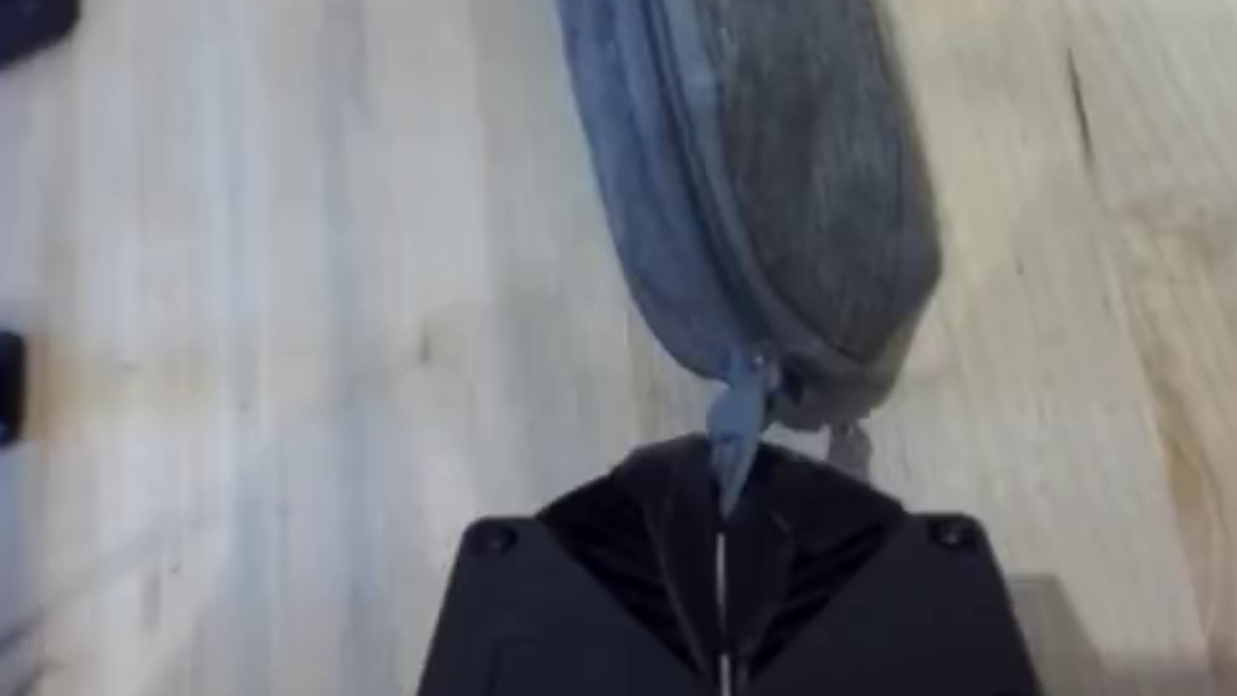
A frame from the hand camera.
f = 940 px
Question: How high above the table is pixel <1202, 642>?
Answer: approx. 0.0 cm

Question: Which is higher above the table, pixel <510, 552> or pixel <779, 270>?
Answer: pixel <510, 552>

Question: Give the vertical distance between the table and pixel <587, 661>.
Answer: approx. 16.0 cm

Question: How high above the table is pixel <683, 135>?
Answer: approx. 8.4 cm

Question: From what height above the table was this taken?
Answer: approx. 24.8 cm

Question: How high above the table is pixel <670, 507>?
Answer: approx. 13.4 cm

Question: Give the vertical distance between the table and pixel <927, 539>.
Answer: approx. 13.0 cm

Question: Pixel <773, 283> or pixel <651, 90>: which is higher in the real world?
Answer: pixel <651, 90>

